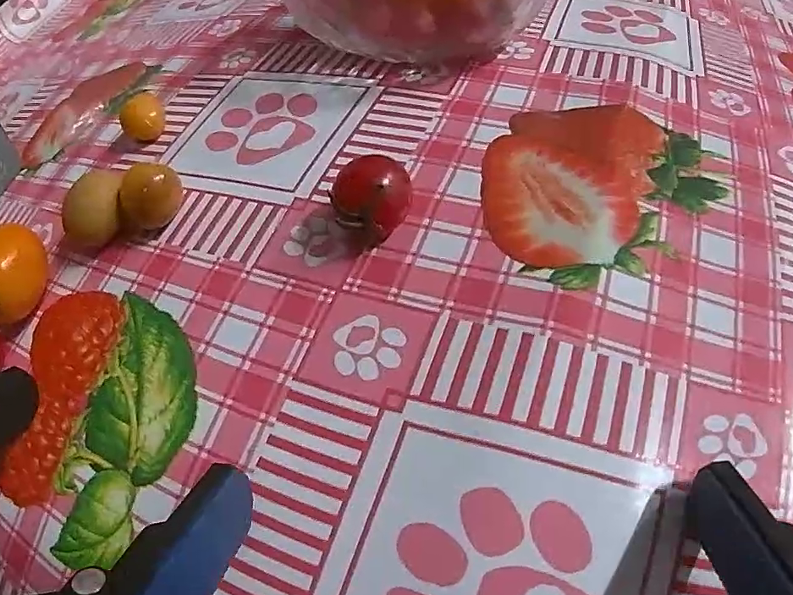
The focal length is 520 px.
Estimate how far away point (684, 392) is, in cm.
12.5
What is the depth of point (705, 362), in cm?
12.9
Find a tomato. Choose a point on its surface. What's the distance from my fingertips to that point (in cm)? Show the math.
Where the fingertips would meet: at (472, 464), depth: about 12.9 cm
Tomato: at (371, 191), depth: about 13.7 cm
Ahead = object depth - fingertip depth = 13.7 - 12.9 = 0.8 cm
Right of the fingertips: about -2.7 cm
Down from the fingertips: about -7.2 cm
Total distance = sqrt(ahead^2 + right^2 + down^2) = sqrt(0.8^2 + (-2.7)^2 + (-7.2)^2) = 7.7 cm
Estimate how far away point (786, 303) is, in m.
0.139
